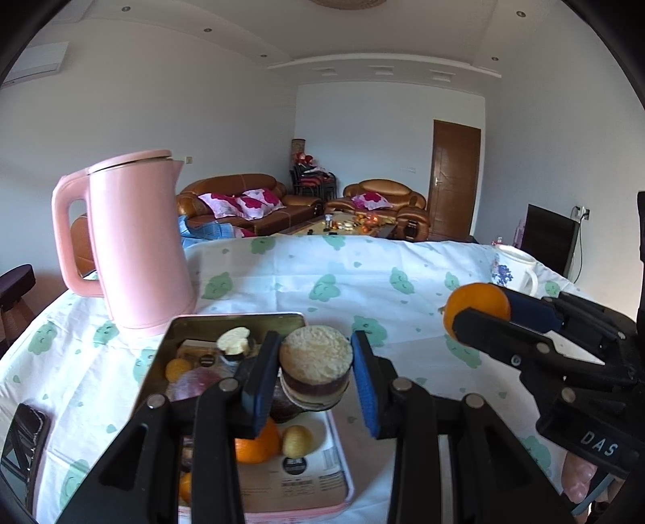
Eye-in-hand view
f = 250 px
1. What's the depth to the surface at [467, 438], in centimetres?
5.0cm
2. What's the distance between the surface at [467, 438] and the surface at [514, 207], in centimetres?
336.5cm
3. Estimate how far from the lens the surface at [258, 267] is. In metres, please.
0.411m
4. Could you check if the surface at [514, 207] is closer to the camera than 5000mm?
yes
